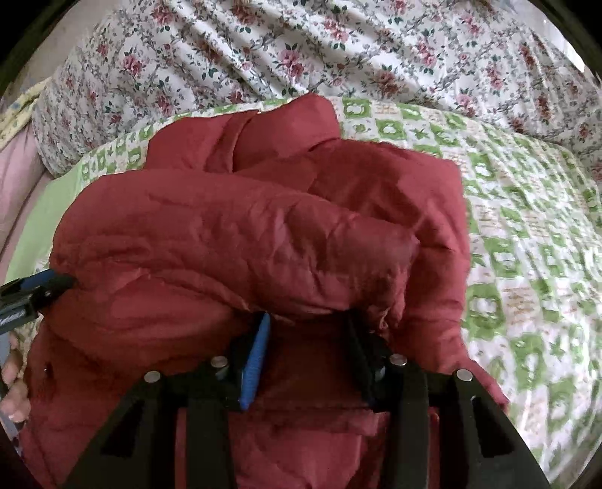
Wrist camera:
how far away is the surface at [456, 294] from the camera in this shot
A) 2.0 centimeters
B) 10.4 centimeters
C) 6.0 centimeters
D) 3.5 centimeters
B)
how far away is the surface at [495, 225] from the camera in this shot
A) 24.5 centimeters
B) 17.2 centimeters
B)
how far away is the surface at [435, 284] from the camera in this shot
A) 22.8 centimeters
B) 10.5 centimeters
B)
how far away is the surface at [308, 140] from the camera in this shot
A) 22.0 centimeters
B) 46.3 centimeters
A)
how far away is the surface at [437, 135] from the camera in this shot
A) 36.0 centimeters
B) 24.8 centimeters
B)
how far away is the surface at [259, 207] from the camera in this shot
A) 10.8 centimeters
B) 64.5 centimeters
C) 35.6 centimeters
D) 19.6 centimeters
A)
